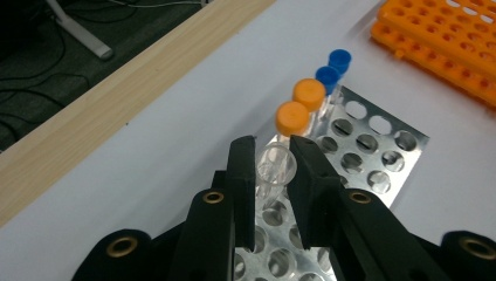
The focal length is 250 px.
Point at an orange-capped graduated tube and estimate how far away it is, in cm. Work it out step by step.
Pixel: (291, 114)
Edge pixels: (277, 125), (308, 121)
Apparent size = √((308 − 277)² + (125 − 121)²) = 31 px
True size ≈ 1.9 cm
Depth = focal length × true size / apparent size = 250 × 1.9 / 31 = 15.3 cm
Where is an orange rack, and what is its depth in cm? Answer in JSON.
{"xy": [438, 33], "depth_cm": 30.2}
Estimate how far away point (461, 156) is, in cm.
28.5
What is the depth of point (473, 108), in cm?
31.4
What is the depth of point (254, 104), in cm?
31.2
